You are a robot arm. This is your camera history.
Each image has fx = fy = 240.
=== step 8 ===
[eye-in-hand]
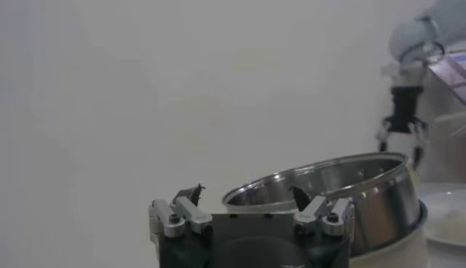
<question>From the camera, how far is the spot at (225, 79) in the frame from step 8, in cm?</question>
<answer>73.1</answer>
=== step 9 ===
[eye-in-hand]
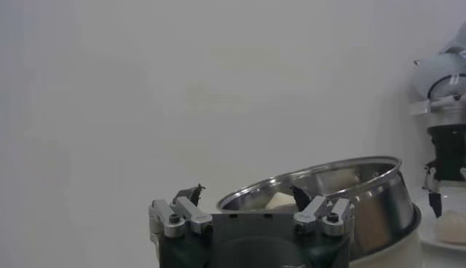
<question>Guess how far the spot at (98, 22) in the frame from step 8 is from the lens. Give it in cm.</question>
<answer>63.3</answer>
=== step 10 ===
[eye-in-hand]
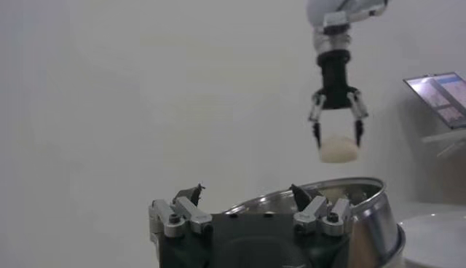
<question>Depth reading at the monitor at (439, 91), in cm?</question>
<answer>98.0</answer>
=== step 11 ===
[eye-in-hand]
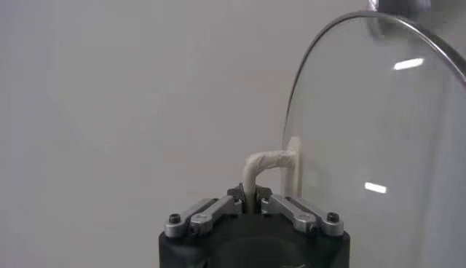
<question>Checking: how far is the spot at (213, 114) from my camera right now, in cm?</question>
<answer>58.2</answer>
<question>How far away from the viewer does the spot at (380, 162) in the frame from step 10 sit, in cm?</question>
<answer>92.3</answer>
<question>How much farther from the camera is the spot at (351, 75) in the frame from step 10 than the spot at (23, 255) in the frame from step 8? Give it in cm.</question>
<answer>40.8</answer>
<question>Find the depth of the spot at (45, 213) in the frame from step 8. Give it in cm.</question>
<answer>57.1</answer>
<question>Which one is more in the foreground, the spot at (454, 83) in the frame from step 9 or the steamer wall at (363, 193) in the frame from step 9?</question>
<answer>steamer wall at (363, 193) in the frame from step 9</answer>
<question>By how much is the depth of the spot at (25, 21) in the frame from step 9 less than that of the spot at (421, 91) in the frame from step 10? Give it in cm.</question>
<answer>34.8</answer>
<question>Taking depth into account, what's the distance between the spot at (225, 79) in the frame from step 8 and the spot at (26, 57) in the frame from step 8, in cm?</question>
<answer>50.6</answer>
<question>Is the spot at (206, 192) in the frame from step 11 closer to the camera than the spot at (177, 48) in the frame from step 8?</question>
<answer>yes</answer>
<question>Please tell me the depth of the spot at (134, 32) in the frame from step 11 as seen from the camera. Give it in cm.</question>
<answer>61.4</answer>
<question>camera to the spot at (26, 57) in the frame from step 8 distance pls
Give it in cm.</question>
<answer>58.3</answer>
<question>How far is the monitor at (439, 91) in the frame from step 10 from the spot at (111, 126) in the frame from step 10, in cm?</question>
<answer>123.7</answer>
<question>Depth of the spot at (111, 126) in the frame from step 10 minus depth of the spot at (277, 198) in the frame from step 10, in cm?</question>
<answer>12.2</answer>
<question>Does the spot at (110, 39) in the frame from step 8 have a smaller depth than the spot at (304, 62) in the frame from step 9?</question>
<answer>yes</answer>
